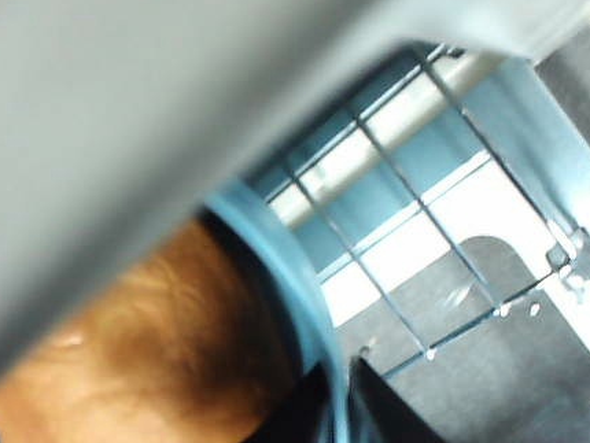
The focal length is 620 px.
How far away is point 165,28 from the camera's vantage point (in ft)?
0.209

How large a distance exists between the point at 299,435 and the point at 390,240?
13.3 centimetres

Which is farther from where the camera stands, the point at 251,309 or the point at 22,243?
the point at 251,309

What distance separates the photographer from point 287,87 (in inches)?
2.72

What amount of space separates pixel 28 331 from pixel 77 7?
0.203 feet

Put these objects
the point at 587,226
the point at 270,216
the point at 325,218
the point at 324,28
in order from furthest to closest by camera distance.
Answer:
1. the point at 325,218
2. the point at 587,226
3. the point at 270,216
4. the point at 324,28

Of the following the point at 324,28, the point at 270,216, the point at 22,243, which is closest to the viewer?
the point at 324,28

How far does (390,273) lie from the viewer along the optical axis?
0.773 ft

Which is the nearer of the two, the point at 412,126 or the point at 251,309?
the point at 251,309

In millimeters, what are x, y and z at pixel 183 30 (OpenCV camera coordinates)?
(-11, -19, 64)

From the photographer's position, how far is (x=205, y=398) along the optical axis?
0.400ft

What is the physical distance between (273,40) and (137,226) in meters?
0.034

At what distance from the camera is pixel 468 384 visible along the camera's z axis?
0.236 m

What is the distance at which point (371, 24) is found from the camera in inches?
2.67

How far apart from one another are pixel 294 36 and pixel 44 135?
0.031m

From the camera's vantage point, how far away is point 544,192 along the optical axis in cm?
17.3

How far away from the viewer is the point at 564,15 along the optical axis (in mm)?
127

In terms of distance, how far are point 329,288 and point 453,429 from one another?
76mm

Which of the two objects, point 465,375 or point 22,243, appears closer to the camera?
point 22,243

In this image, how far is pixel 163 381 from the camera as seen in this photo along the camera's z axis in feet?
0.397

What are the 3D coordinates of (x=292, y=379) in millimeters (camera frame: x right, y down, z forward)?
(0, 35, 136)

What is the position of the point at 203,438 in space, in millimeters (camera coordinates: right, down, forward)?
(-18, 43, 122)
